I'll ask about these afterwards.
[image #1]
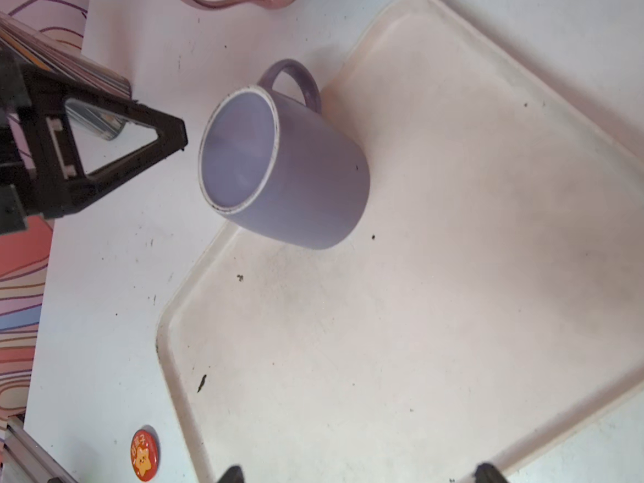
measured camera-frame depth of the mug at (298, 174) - 21.9 cm.
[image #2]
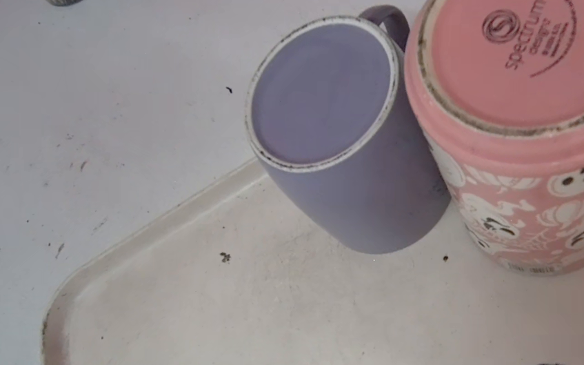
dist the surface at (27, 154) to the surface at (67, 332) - 16.9 cm.
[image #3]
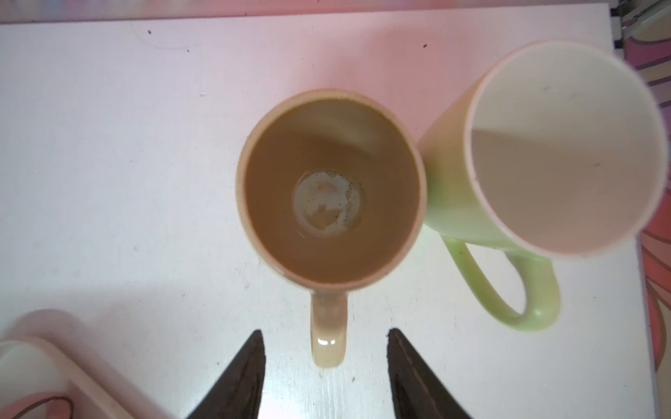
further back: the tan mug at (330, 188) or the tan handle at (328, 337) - The tan mug.
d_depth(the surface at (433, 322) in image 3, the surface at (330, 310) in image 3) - 7.8 cm.
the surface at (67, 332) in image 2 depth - 34.6 cm.
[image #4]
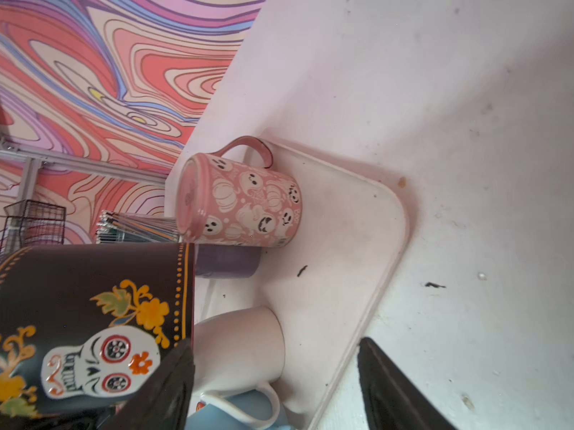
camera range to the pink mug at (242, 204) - 22.5 cm.
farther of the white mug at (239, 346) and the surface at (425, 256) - The white mug at (239, 346).
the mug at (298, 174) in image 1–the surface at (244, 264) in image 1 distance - 14.6 cm.
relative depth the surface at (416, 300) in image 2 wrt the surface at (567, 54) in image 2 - 10.7 cm.
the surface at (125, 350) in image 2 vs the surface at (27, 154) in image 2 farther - The surface at (27, 154) in image 2.
